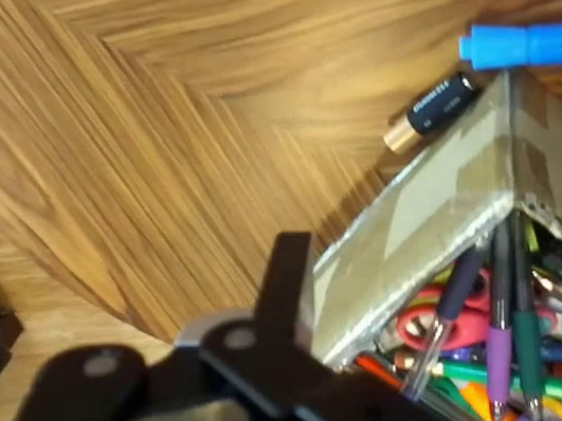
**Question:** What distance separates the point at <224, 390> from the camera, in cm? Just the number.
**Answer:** 11.1

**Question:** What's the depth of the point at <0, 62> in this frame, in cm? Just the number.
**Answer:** 39.9

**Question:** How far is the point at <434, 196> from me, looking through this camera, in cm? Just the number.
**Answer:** 30.7

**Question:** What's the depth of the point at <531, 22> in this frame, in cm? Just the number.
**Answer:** 32.3

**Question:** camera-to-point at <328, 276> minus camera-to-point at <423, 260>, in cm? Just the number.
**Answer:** 10.0

